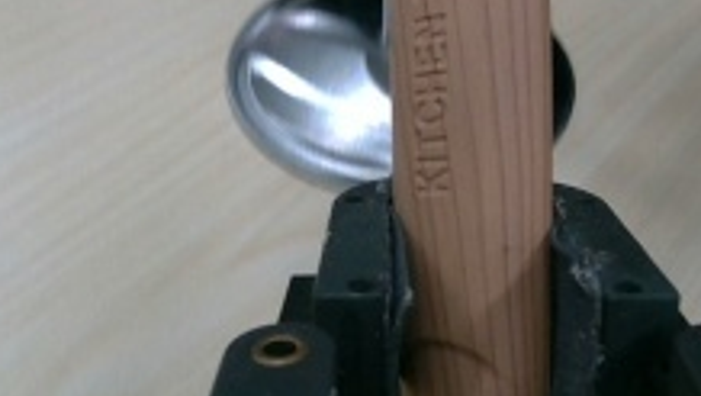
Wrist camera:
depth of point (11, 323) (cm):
22.8
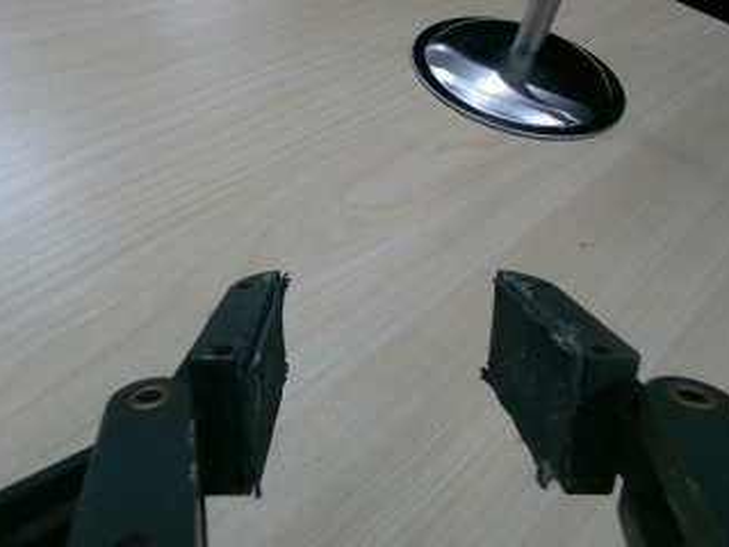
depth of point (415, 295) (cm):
21.9
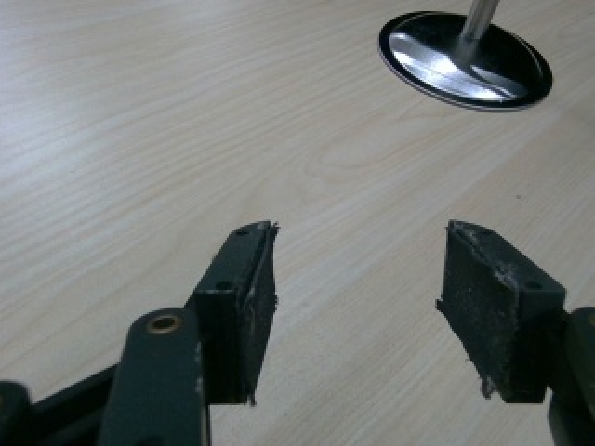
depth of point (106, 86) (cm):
27.4
